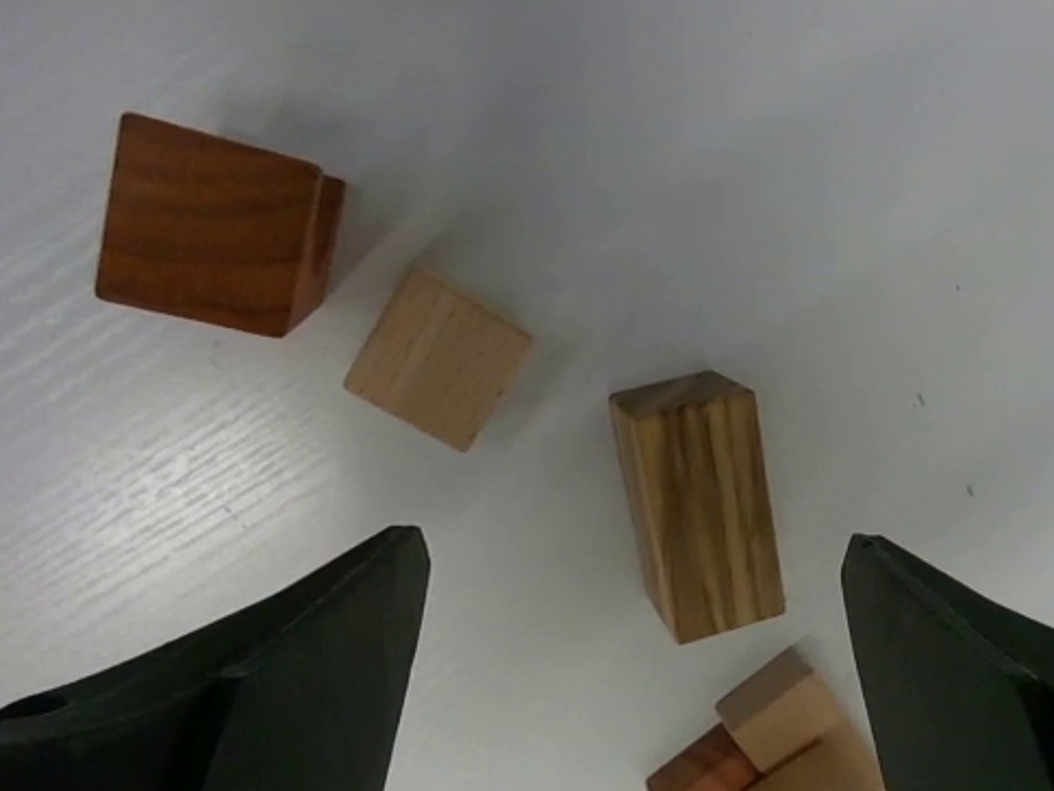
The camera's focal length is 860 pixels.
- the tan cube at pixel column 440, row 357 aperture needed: 0.029 m.
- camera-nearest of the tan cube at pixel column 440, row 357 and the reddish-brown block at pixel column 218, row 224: The reddish-brown block.
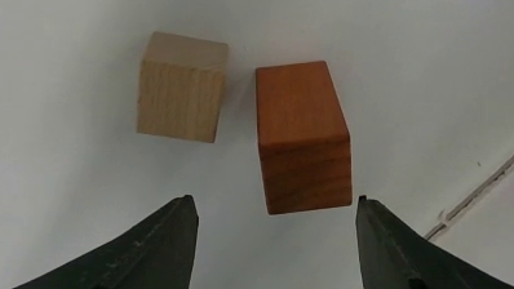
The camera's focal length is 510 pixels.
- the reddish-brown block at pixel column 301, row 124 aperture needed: 0.028 m.
